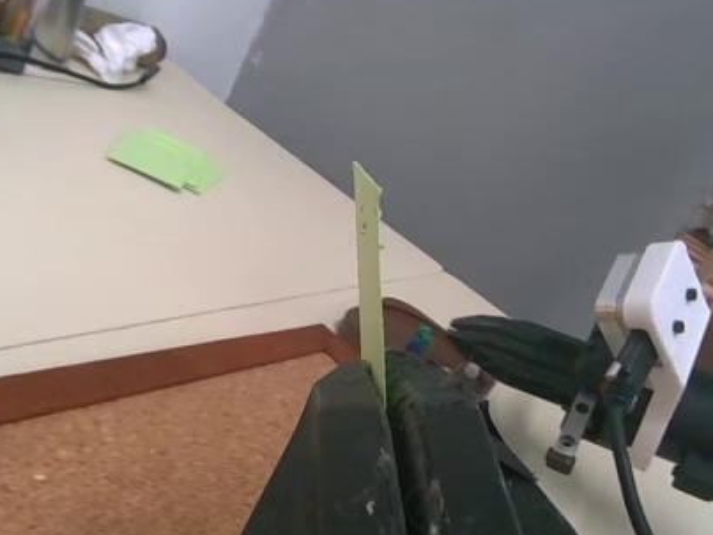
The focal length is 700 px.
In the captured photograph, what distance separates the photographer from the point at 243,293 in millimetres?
393

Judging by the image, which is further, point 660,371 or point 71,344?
point 660,371

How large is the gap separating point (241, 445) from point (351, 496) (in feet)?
0.627

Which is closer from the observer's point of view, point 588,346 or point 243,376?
point 243,376

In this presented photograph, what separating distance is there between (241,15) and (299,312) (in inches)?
28.05

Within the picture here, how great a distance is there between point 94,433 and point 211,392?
0.058 metres

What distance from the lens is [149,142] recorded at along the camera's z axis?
531 mm

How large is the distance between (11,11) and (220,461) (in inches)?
19.89

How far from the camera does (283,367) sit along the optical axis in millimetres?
312

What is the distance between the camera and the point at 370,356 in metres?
0.105

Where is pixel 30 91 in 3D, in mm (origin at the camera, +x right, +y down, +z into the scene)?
(-238, -129, 505)

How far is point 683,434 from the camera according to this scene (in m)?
0.307

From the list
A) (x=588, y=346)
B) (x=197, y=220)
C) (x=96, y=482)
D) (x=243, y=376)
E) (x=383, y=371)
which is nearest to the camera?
(x=383, y=371)

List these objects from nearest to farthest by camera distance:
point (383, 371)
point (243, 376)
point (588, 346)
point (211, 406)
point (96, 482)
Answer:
1. point (383, 371)
2. point (96, 482)
3. point (211, 406)
4. point (243, 376)
5. point (588, 346)

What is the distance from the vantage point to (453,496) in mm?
64

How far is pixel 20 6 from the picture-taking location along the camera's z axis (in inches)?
22.46

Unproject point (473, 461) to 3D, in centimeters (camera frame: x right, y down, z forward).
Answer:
(1.2, 1.9, 6.9)

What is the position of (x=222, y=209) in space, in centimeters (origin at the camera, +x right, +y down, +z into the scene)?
(-9.6, -4.0, 49.7)

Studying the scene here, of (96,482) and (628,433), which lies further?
(628,433)

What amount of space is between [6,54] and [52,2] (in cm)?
8.6

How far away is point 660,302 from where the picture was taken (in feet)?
0.931

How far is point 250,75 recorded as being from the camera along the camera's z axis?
40.55 inches
